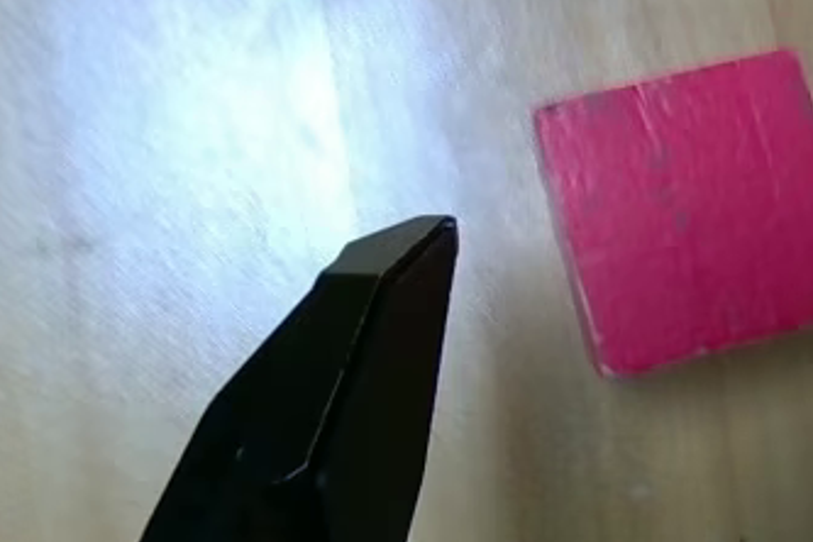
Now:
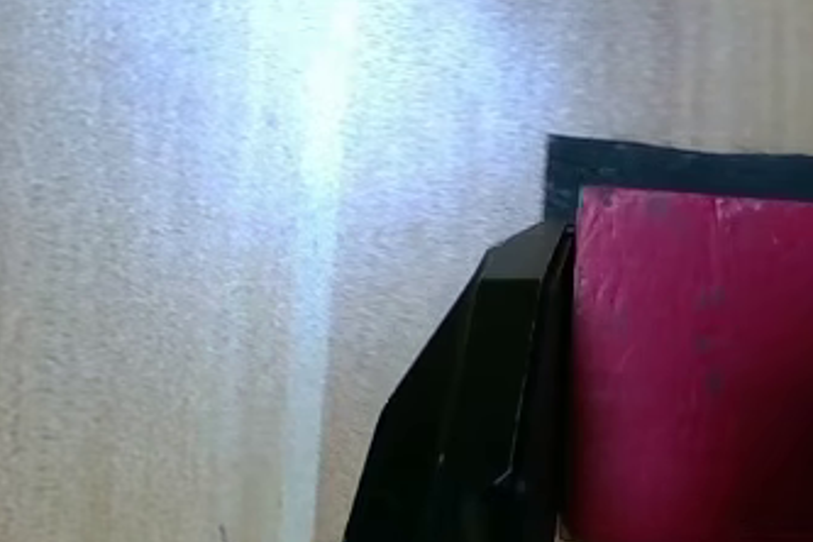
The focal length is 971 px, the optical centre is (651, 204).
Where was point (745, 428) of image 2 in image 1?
moved
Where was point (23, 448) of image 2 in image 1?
out of view
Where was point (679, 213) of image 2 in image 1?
moved
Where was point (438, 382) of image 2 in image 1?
on the gripper
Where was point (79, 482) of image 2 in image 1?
out of view
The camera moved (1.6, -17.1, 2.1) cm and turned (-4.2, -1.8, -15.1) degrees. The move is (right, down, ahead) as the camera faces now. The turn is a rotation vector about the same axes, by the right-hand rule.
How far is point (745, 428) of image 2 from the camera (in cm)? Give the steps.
In image 1: it moved, so can't triangulate
Depth by eye ≈ 11.3 cm
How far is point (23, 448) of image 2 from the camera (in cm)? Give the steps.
In image 1: out of view, so can't triangulate
Depth by eye ≈ 14.6 cm
